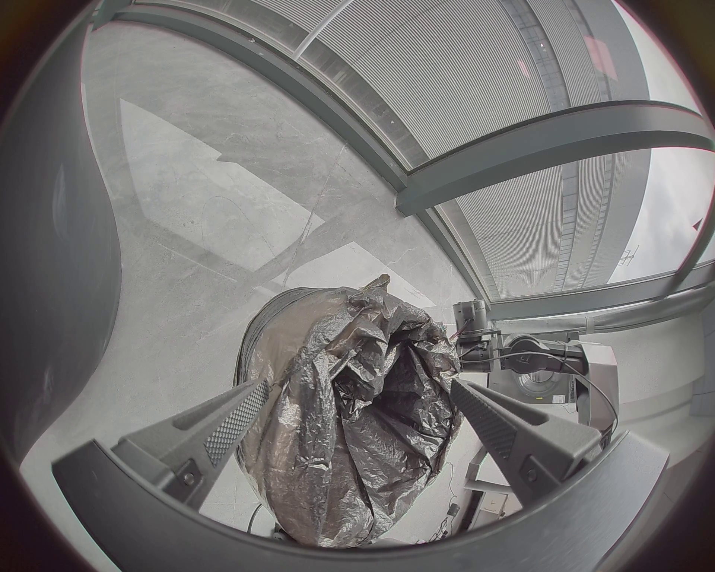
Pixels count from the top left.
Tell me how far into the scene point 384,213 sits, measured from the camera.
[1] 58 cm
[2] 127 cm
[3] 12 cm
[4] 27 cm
[1]

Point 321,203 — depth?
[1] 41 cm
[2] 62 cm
[1]

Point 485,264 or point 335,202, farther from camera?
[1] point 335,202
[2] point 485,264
[2]

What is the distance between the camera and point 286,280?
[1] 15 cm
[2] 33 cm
[2]

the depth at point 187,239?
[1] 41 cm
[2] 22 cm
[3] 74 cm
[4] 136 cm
[2]

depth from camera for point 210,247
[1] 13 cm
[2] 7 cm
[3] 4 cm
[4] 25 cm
[4]

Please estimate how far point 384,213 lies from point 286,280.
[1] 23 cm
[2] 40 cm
[2]

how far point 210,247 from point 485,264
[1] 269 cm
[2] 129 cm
[2]

